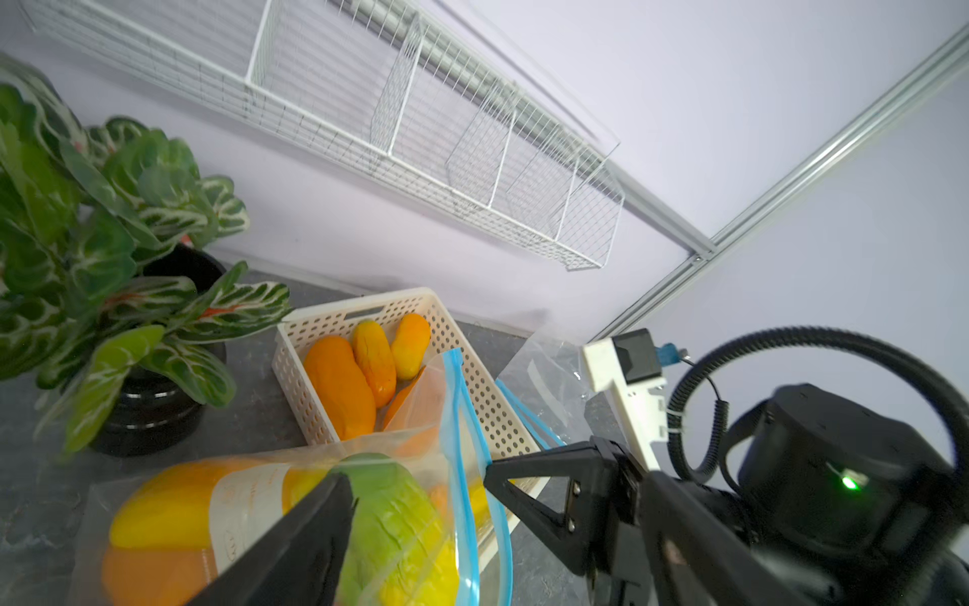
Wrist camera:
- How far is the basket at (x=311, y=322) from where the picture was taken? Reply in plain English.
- The depth of the basket at (x=311, y=322) is 43.5 cm.
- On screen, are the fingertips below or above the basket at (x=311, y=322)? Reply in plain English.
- In the camera image, the fingertips are below the basket at (x=311, y=322).
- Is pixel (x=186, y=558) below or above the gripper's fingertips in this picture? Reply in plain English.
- Pixel (x=186, y=558) appears below the gripper's fingertips in the picture.
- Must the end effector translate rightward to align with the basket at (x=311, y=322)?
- nope
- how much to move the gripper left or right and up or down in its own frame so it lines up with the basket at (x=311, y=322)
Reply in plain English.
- The alignment correction needed for the basket at (x=311, y=322) in the gripper's frame is 22.8 cm to the left and 13.4 cm down.
